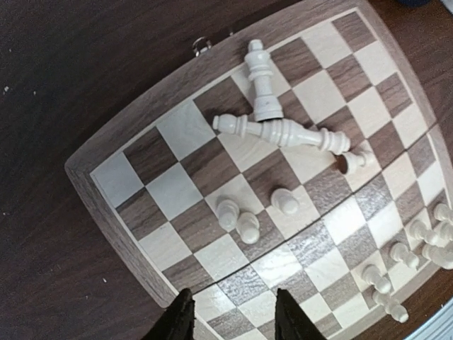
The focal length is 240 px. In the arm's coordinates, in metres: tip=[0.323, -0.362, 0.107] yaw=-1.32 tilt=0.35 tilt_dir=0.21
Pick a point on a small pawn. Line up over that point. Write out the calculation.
Small pawn: at (400, 253)
Going straight down, the gripper lands at: (233, 244)
Error right in the image ~ 0.139 m
Error up in the image ~ -0.014 m
Image right, in the arm's axes = (cos(yaw), sin(yaw)) = (cos(-1.32), sin(-1.32)) = (0.248, -0.969)
Image up, in the arm's axes = (-sin(yaw), cos(yaw)) = (0.969, 0.248)
Move = error right * image right + error up * image up = 0.139 * (0.248, -0.969) + (-0.014) * (0.969, 0.248) = (0.021, -0.138) m
New position = tip + move = (0.323, -0.362) + (0.021, -0.138) = (0.344, -0.500) m
Distance to move = sqrt(0.021**2 + (-0.138)**2) = 0.140 m
Already lined up (within 0.02 m)? 0.140 >= 0.02, so no
